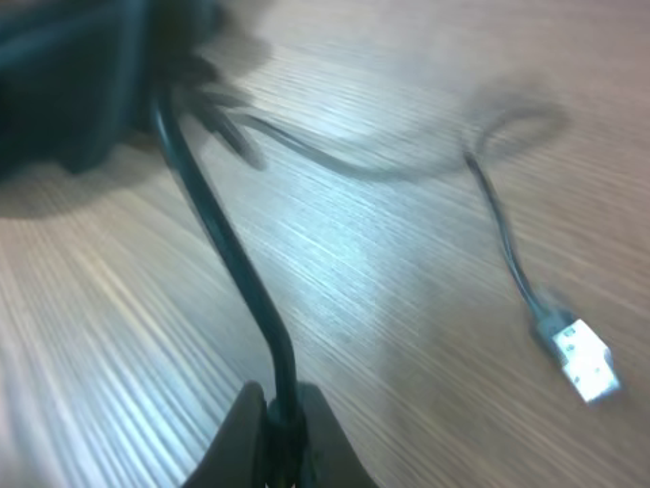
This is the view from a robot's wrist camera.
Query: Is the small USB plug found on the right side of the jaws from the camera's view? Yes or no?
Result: yes
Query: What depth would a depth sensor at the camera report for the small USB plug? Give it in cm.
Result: Estimated at 15.3 centimetres.
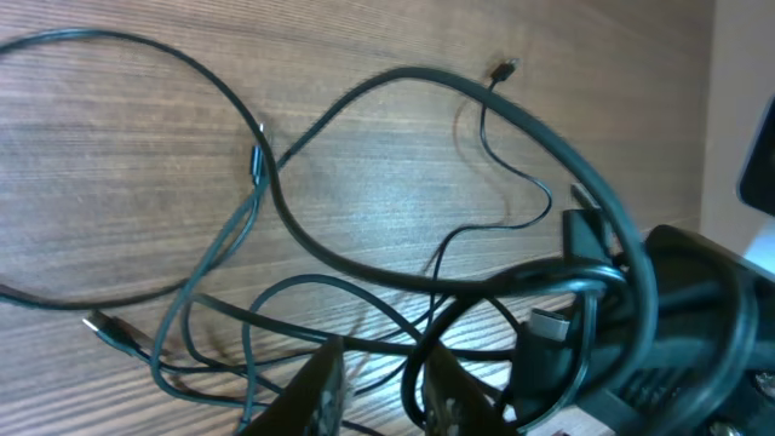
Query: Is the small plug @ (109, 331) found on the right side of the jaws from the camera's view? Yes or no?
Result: no
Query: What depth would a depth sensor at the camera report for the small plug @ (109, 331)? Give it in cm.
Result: Estimated at 19.4 centimetres.
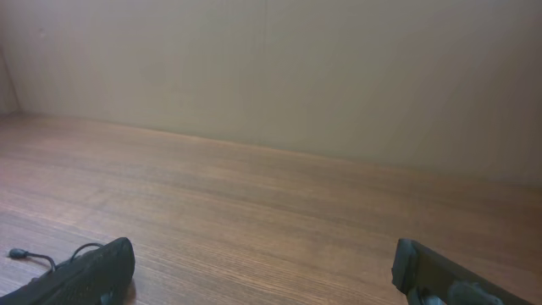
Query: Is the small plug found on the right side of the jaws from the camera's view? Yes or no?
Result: no
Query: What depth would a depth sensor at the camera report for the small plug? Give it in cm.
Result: Estimated at 33.4 centimetres.
